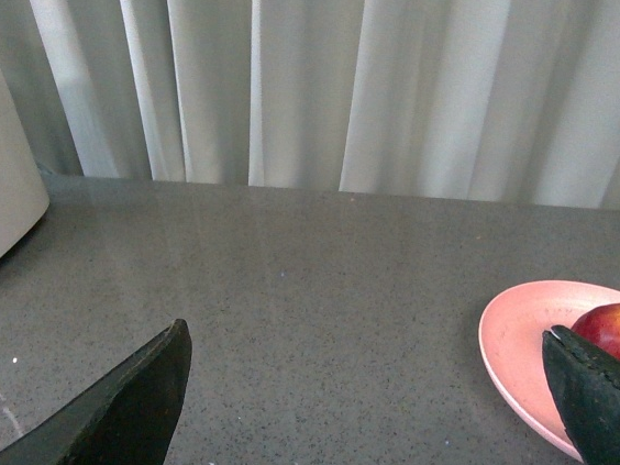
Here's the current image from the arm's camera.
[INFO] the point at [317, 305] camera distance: 48.4 cm
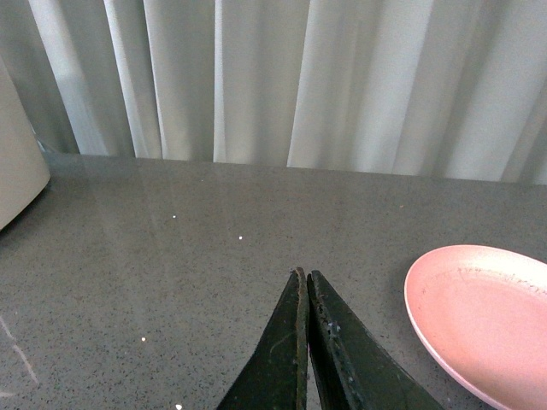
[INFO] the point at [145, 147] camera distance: 71.7 cm
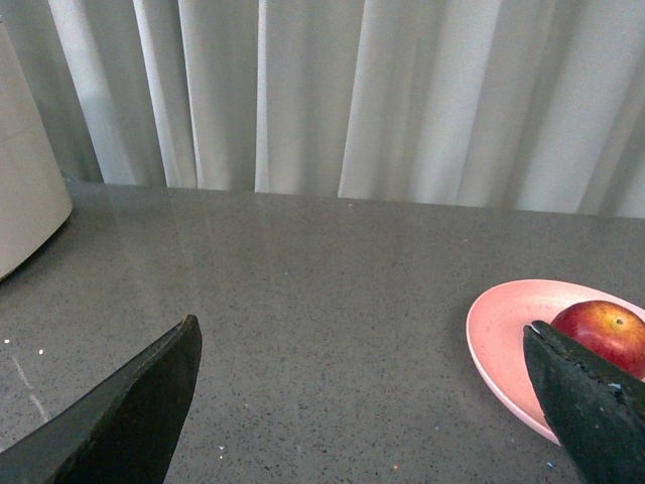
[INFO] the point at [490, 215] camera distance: 68.6 cm
